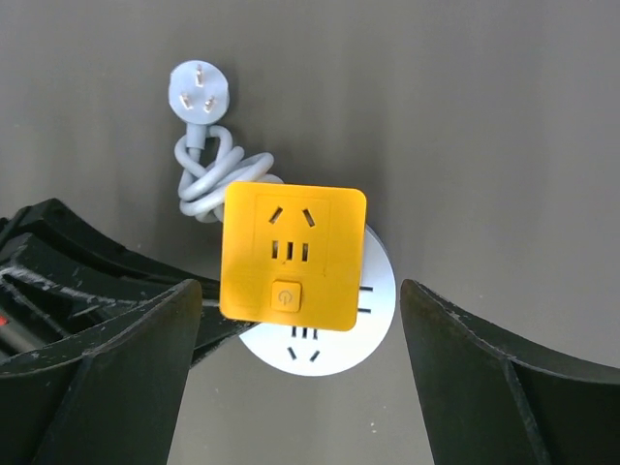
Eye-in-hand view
Q: Camera-wise, the plug at pixel (199, 99) or the yellow cube socket at pixel (294, 237), which is closer?
A: yellow cube socket
Q: Planning a pinch grasp: is the yellow cube socket at pixel (294, 237) narrower than the 8.8 cm finger gap? Return a boolean.
A: True
Q: 5 cm of clearance, enough for the plug at pixel (199, 99)? Return a boolean.
A: True
Q: How long is the plug at pixel (199, 99) physically in cm? Digits only.
A: 5.0
